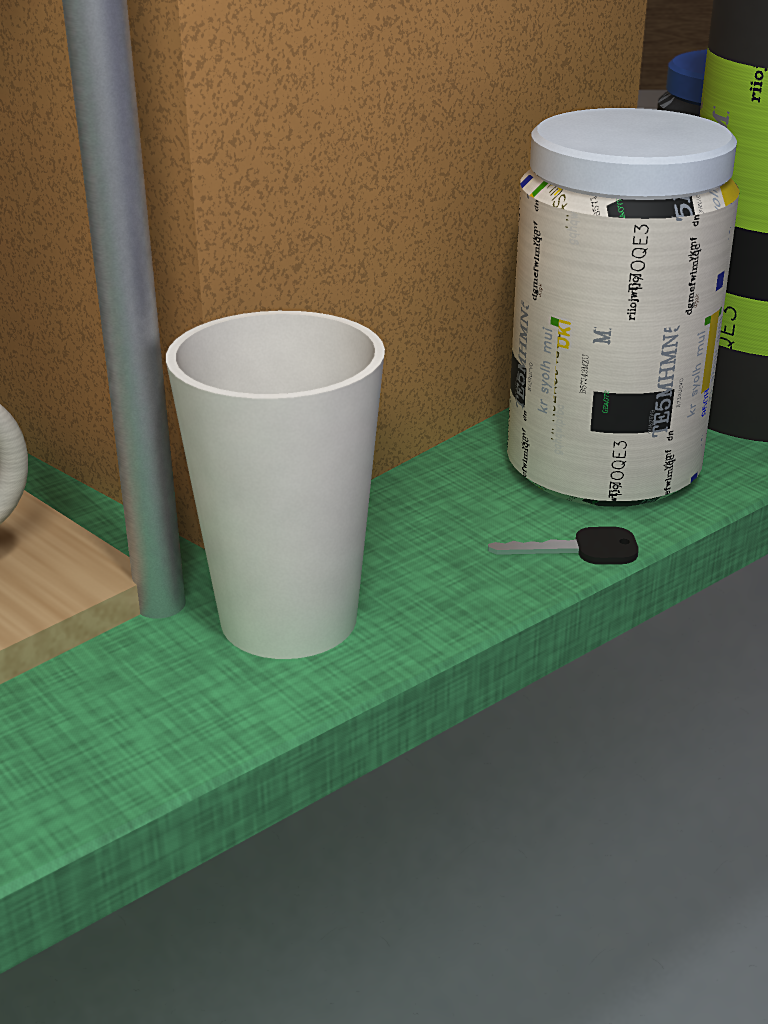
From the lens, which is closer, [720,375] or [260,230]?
[260,230]

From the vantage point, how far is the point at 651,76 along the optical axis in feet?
12.569

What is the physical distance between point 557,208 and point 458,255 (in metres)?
0.073

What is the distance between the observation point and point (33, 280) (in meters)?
0.507

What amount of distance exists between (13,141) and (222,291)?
10.7 centimetres

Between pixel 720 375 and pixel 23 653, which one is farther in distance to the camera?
pixel 720 375

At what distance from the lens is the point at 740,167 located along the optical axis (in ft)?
1.716

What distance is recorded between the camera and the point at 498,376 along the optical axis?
58.6cm

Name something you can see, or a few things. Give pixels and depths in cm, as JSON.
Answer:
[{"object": "key", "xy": [585, 544], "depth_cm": 49.2}, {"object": "jar", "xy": [619, 302], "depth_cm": 47.3}]

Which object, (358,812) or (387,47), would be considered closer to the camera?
(387,47)

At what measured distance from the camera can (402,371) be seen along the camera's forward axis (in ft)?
1.748

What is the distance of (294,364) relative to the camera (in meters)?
0.439

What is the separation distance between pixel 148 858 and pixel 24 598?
111mm

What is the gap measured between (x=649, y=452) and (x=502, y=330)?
10.4 cm

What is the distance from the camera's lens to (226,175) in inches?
16.85

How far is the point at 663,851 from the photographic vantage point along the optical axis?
3.977 ft

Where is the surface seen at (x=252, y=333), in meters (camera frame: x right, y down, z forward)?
(-0.043, -0.059, 0.433)

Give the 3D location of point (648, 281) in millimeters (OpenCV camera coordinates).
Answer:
(94, -82, 468)
